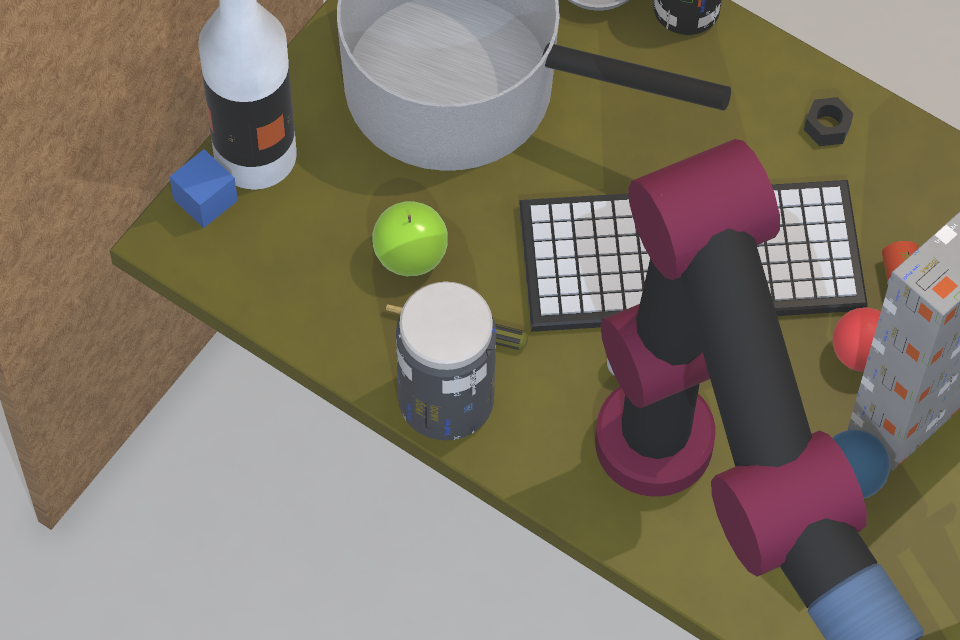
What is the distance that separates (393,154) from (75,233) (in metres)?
0.512

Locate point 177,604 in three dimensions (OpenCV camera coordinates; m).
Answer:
(-0.354, 0.333, 3.376)

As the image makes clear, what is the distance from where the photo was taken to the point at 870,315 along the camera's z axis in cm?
251.6

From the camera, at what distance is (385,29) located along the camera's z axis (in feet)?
8.893

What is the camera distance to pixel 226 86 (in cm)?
248.3

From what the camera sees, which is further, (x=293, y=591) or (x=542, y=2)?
(x=293, y=591)

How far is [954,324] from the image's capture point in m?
2.298

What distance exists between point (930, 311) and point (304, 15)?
1173mm

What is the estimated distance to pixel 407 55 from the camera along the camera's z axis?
2697 mm

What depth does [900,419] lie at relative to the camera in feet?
7.966

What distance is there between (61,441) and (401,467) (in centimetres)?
42.0

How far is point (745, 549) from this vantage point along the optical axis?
6.787 feet

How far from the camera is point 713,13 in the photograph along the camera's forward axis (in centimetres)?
269.3

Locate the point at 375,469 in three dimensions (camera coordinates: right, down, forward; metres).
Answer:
(-0.125, 0.179, 3.460)

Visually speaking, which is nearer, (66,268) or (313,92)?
(313,92)

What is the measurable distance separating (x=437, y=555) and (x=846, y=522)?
4.582 ft

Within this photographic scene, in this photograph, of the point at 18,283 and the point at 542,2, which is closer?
the point at 542,2
